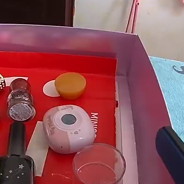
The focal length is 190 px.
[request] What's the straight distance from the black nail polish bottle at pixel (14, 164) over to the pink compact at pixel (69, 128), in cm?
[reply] About 5.6 centimetres.
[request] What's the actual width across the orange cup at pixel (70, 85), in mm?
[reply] Approximately 36 millimetres.
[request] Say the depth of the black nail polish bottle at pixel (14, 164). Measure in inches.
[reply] The depth is 5.2 inches.
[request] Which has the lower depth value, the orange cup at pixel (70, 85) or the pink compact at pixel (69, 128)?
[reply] I'd say the pink compact.
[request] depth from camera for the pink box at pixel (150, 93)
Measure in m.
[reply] Somewhere near 0.160 metres.
